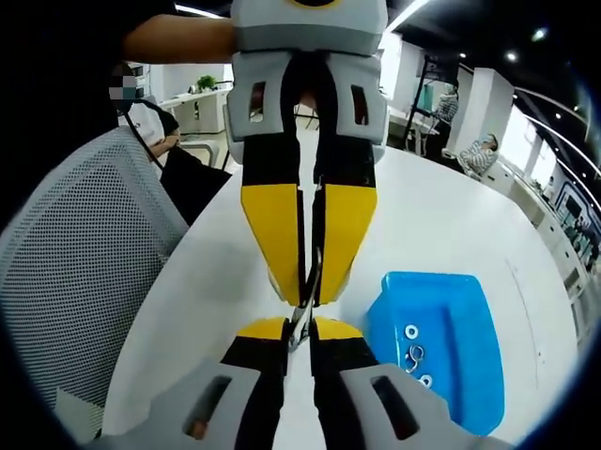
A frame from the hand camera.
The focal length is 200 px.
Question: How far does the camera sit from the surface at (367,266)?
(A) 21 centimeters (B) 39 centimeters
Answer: A

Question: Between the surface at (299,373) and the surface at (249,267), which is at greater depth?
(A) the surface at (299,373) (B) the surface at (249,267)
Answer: B

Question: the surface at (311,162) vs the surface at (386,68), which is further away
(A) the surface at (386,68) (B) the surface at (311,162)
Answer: A

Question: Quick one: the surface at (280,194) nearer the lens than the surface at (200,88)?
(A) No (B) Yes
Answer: B

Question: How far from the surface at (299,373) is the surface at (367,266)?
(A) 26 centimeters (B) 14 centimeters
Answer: B

